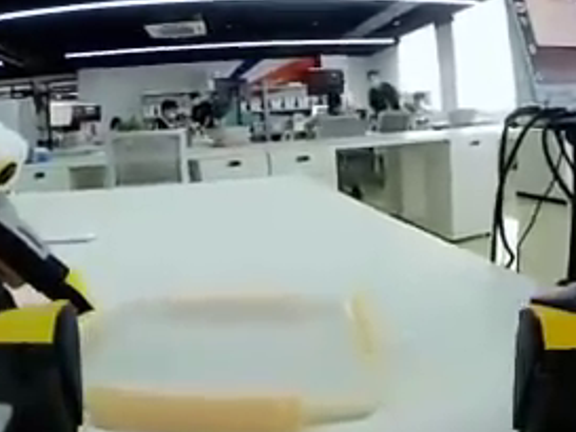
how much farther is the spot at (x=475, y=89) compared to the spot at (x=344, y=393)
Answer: Around 475.7 cm
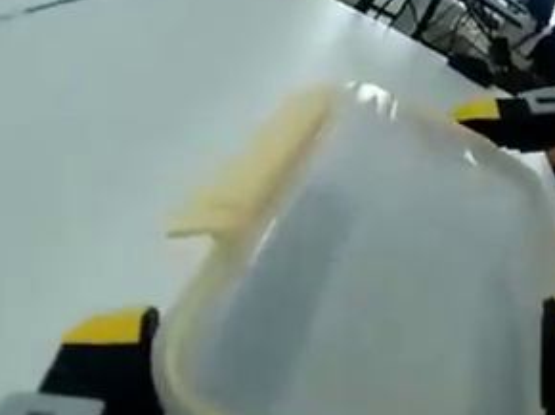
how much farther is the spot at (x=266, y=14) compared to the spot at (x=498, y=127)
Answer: Around 27.0 cm
